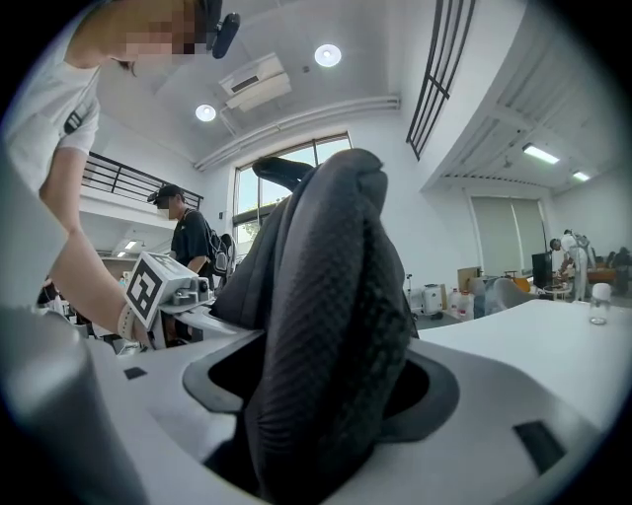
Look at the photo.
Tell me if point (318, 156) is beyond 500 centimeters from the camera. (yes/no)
no

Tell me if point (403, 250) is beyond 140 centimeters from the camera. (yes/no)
yes

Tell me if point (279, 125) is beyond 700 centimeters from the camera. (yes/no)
no

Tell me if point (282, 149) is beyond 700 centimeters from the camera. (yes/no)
no

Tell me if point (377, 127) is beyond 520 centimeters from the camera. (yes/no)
no

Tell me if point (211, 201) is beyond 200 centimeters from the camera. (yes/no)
yes

